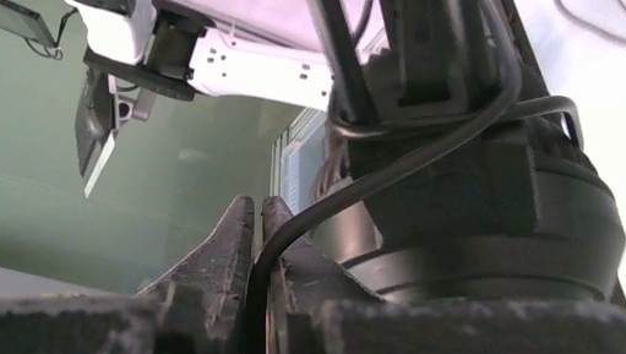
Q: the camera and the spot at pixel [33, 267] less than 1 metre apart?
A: no
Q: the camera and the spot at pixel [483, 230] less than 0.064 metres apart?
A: no
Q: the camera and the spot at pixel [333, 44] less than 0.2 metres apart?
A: yes
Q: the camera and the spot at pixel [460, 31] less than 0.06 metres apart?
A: no
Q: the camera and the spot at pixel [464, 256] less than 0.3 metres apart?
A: yes
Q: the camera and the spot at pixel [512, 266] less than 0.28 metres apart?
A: yes
